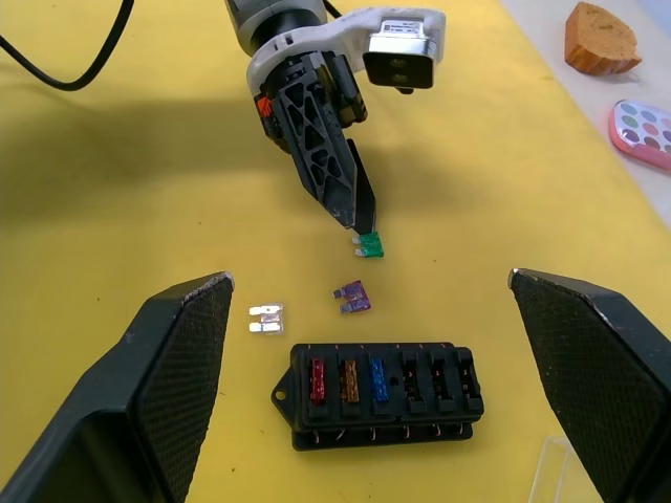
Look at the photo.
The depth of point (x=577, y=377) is 3 in.
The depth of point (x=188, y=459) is 3 in.
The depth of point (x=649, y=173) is 16 in.
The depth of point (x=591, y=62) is 18 in.
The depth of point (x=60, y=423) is 2 in.
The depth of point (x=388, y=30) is 9 in.
